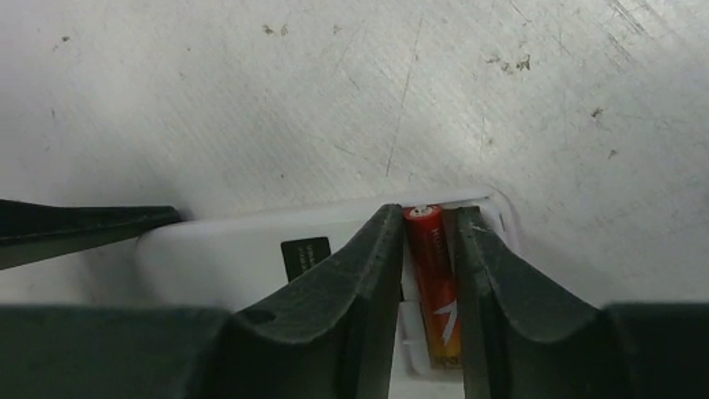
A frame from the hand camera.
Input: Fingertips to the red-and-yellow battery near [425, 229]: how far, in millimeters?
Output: 5 millimeters
